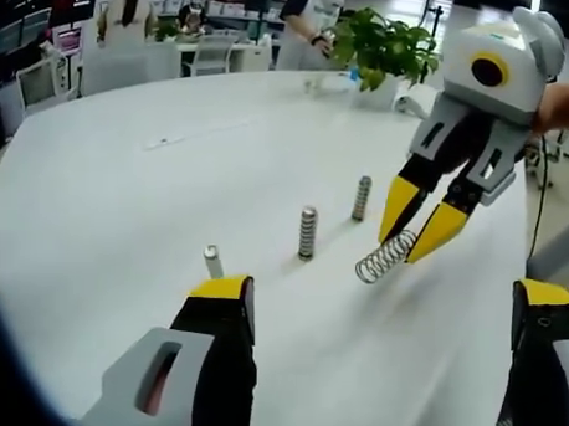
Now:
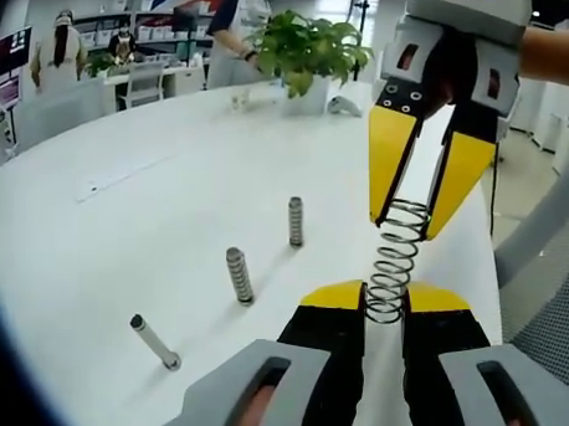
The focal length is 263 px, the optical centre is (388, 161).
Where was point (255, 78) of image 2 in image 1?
[324, 66]
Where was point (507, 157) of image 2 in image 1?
[556, 182]
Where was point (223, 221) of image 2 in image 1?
[291, 188]
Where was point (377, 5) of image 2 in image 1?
[449, 12]
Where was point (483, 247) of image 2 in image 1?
[514, 255]
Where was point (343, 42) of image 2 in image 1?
[417, 46]
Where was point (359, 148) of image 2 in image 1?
hidden
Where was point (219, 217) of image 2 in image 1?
[288, 184]
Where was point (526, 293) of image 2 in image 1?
hidden
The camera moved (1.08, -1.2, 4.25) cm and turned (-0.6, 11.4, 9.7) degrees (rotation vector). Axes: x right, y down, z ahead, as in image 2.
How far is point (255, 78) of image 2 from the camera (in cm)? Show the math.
Match in image 1: (324, 66)
Lens distortion: too large to triangulate
Depth ≈ 134.0 cm
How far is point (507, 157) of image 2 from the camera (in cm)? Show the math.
Match in image 1: (556, 182)
Lens distortion: too large to triangulate
Depth ≈ 348.9 cm
